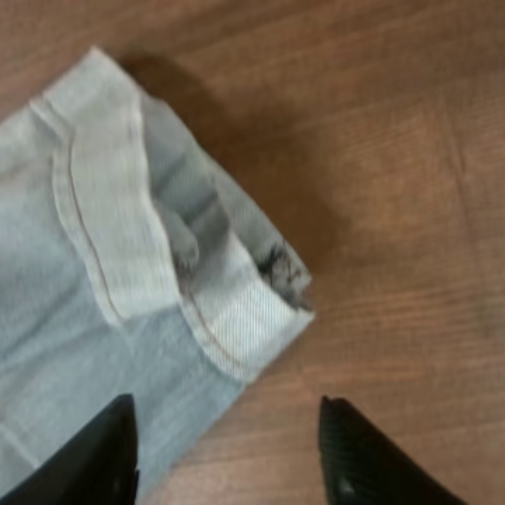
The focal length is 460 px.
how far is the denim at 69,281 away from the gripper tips 99 mm.
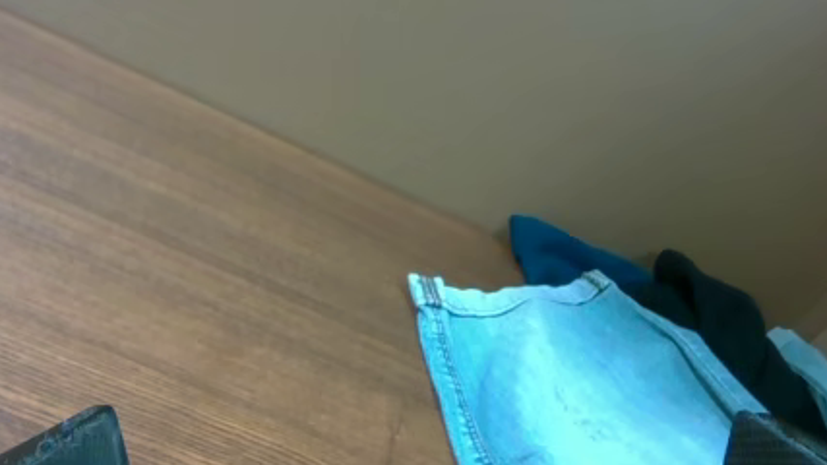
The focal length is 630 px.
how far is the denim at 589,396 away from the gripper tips 362 mm.
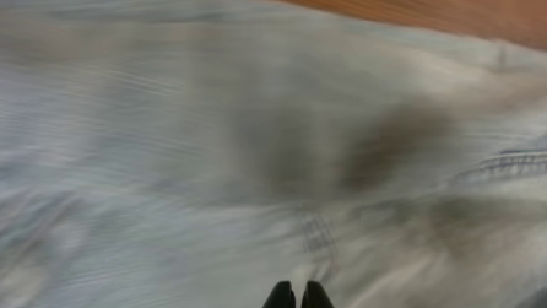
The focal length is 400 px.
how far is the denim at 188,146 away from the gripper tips 92 mm.
